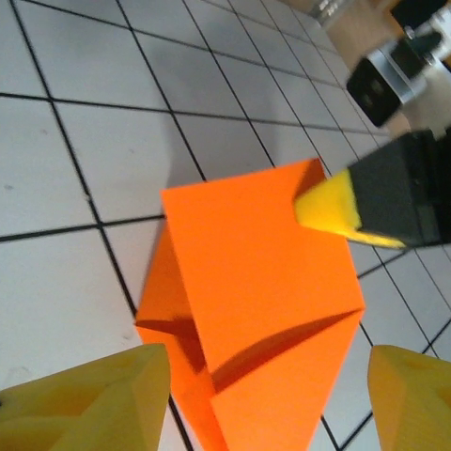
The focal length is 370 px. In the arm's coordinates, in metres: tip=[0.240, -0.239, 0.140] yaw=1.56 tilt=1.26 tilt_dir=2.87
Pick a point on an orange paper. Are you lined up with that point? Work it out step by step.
Orange paper: at (252, 303)
Going straight down, the gripper lands at: (91, 441)
Gap right in the image ≈ 0.045 m
Gap up in the image ≈ 0.061 m
Image right, in the arm's axes = (cos(yaw), sin(yaw)) = (cos(1.56), sin(1.56)) = (0.011, 1.000)
Image up, in the arm's axes = (-sin(yaw), cos(yaw)) = (-1.000, 0.011)
Move = gap right × image right + gap up × image up = 0.045 × (0.011, 1.000) + 0.061 × (-1.000, 0.011) = (-0.061, 0.046) m
Target = tip + move = (0.240, -0.239) + (-0.061, 0.046) = (0.179, -0.193) m
Length of the move = √((-0.061)² + 0.046²) = 0.076 m
Lined up (within 0.02 m)? 0.076 ≥ 0.02, so no
